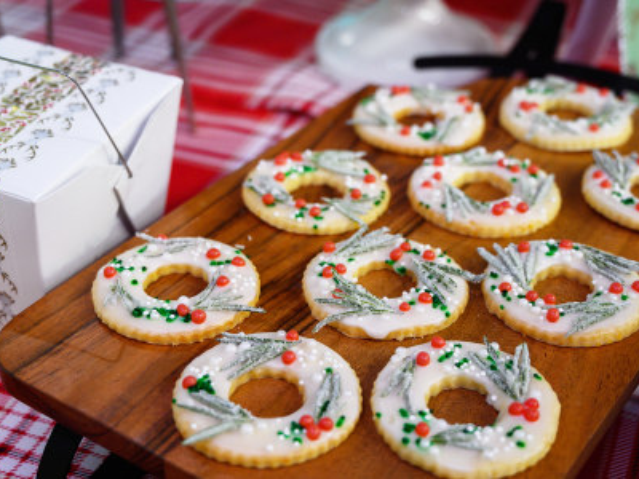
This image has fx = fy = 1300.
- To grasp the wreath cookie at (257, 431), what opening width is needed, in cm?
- approx. 7.4 cm
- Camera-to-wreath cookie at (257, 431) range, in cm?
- approx. 50.2 cm
